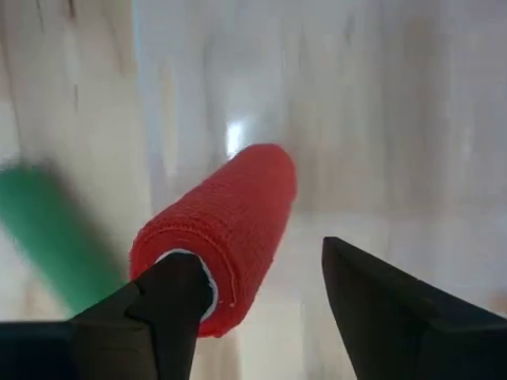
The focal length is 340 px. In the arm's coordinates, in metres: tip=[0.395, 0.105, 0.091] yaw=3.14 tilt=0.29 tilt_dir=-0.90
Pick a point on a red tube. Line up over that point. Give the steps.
Red tube: at (221, 234)
Going straight down, the gripper lands at: (268, 253)
Offset right in the image ~ -0.012 m
Offset up in the image ~ 0.009 m
Image right, in the arm's axes = (cos(yaw), sin(yaw)) = (cos(3.14), sin(3.14)) = (-1.000, 0.002)
Image up, in the arm's axes = (-sin(yaw), cos(yaw)) = (-0.002, -1.000)
Move = offset right * image right + offset up * image up = -0.012 * (-1.000, 0.002) + 0.009 * (-0.002, -1.000) = (0.012, -0.009) m
New position = tip + move = (0.395, 0.105) + (0.012, -0.009) = (0.407, 0.096) m
Distance to move = sqrt(0.012**2 + (-0.009)**2) = 0.015 m
Lined up to begin with (within 0.02 m)? 0.015 < 0.02, so yes
